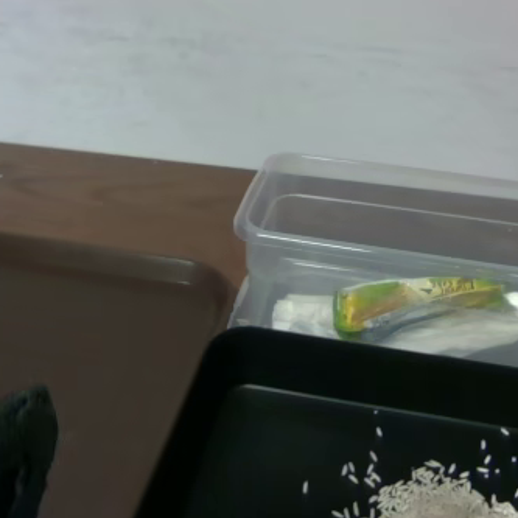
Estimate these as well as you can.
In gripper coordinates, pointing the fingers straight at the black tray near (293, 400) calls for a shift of 0.1 inches left and 5.7 inches down.
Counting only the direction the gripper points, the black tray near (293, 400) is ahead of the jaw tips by 6.7 inches.
